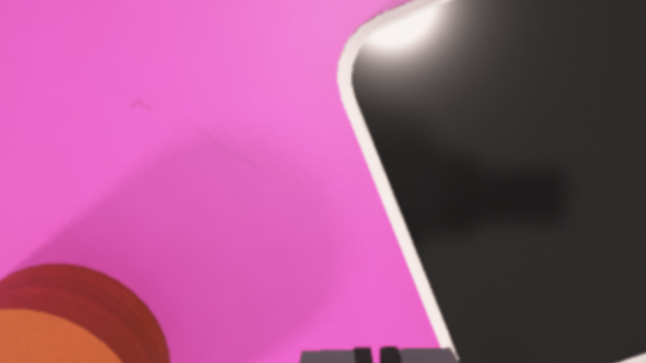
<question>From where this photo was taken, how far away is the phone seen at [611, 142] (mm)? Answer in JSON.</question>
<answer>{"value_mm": 130}</answer>
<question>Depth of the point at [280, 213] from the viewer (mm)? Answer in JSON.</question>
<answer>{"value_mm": 142}</answer>
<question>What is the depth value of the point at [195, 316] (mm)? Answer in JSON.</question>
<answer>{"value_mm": 146}</answer>
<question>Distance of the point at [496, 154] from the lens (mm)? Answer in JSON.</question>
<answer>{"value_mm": 131}</answer>
